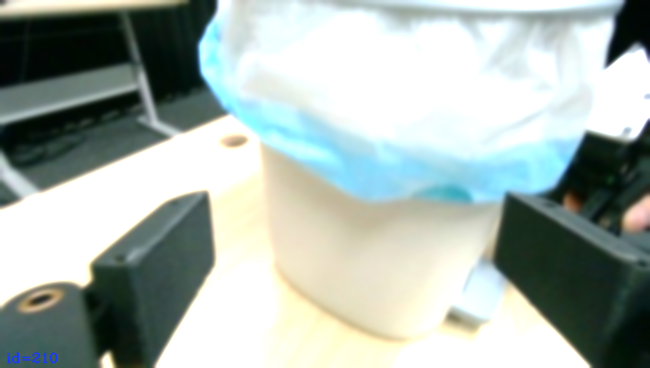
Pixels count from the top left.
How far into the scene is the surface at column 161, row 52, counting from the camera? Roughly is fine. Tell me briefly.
Depth: 96 inches.
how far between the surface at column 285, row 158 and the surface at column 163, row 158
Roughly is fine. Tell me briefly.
Best guess: 14 inches.
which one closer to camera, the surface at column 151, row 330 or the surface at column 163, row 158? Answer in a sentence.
The surface at column 151, row 330 is in front.
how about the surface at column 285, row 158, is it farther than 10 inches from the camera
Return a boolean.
false
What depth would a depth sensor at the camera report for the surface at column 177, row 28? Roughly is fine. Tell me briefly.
Estimated at 97 inches.
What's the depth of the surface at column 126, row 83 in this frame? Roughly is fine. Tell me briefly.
About 81 inches.
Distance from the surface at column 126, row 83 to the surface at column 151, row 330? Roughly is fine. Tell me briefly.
Estimated: 95 inches.
